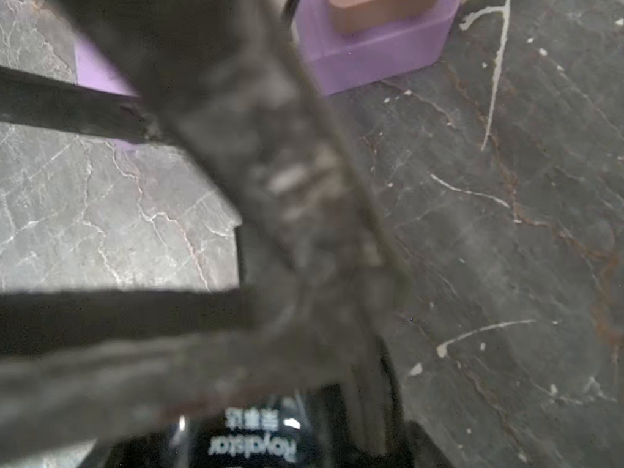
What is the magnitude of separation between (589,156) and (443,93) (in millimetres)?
63

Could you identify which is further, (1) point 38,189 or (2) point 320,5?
(1) point 38,189

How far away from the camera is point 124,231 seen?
182mm

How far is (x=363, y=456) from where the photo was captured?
0.244 ft

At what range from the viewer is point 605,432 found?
0.164 meters

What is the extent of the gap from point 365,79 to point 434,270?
0.083 m

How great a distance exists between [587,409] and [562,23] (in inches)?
5.88

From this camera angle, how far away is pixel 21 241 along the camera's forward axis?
18.3 centimetres

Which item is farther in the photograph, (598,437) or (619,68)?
(619,68)

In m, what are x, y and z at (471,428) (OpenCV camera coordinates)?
(0.058, 0.067, 0.166)

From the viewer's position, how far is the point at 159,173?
0.185 metres

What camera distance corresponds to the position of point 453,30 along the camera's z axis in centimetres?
19.0

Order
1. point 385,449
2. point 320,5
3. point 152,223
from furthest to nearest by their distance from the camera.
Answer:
point 152,223 → point 320,5 → point 385,449

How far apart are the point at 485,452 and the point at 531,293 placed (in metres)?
0.058

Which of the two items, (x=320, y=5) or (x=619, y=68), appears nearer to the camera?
(x=320, y=5)

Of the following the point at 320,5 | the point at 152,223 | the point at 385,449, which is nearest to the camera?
the point at 385,449

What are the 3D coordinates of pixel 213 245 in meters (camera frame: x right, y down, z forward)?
(-0.045, 0.004, 0.179)

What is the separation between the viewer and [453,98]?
0.185 metres

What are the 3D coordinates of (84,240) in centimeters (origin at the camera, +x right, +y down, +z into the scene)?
(-10.6, 0.3, 18.2)

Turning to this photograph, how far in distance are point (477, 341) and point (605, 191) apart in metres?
0.077

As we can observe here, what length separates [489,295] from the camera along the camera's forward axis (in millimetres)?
172

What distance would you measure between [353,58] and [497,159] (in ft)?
0.240

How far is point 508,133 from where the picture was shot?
182mm
